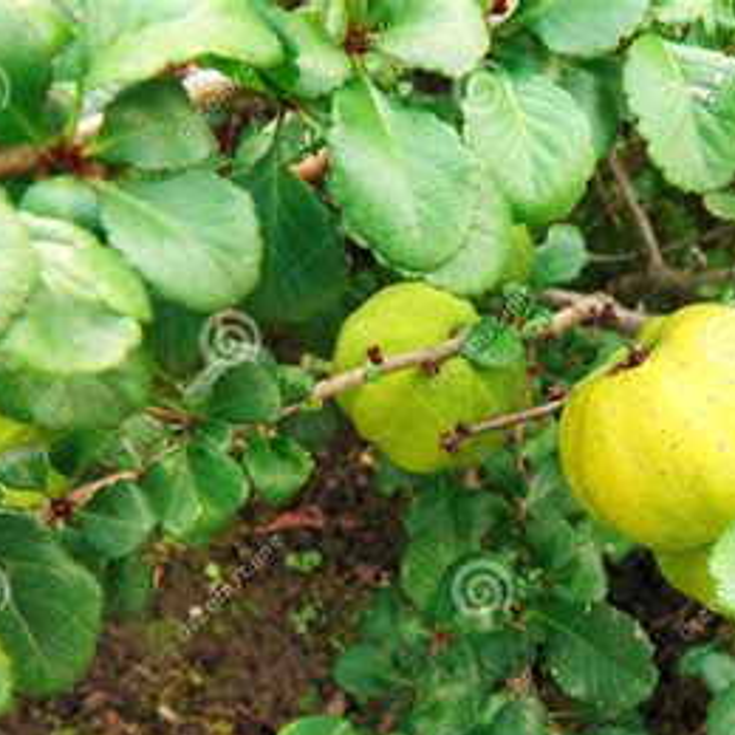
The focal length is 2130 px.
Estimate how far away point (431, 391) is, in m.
0.446
